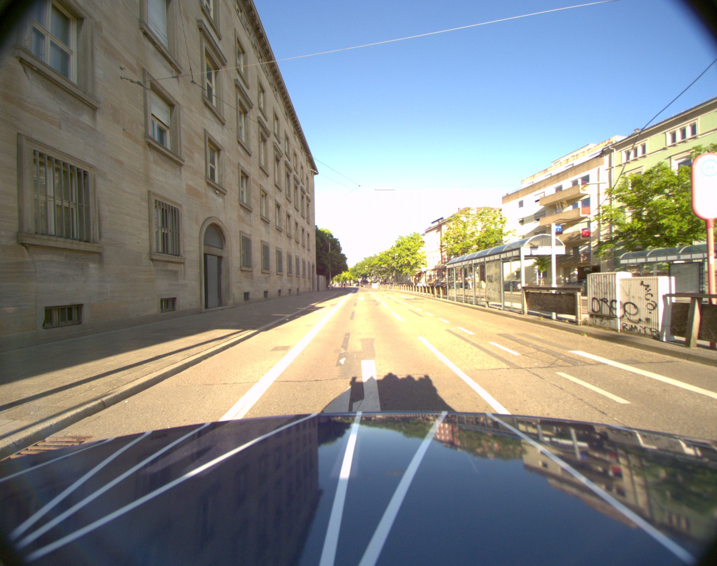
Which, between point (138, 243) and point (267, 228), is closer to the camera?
point (138, 243)

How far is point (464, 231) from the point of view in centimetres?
4622

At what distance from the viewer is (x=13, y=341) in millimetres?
5383

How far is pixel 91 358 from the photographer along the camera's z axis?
5.39m

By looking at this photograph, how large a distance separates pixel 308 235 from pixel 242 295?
74.4ft

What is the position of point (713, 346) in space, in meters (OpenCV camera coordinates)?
(6.22, 1.07, 4.43)

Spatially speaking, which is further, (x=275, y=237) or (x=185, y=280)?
(x=275, y=237)

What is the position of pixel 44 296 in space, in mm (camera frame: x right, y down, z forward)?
(-7429, 239, 5924)

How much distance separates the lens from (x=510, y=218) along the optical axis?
41542 millimetres

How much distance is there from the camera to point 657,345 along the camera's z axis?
17.0 ft

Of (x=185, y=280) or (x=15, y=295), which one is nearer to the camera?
(x=15, y=295)

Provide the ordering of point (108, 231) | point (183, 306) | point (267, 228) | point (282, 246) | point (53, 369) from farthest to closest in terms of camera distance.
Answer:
point (282, 246) > point (267, 228) > point (183, 306) > point (108, 231) > point (53, 369)

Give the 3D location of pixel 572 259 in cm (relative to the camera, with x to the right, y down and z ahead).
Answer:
(2603, -320, 3088)

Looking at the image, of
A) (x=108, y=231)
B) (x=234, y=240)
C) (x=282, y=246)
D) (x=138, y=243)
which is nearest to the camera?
(x=108, y=231)

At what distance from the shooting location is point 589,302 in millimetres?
6749

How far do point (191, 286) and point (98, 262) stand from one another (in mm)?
3896

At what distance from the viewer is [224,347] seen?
21.7 feet

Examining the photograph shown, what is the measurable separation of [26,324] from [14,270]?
3.99ft

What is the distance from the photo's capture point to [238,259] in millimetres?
15247

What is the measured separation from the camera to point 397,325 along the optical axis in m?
9.46

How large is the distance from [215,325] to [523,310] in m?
11.7

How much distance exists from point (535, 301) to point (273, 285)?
18.3 meters

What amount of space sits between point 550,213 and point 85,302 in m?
45.1
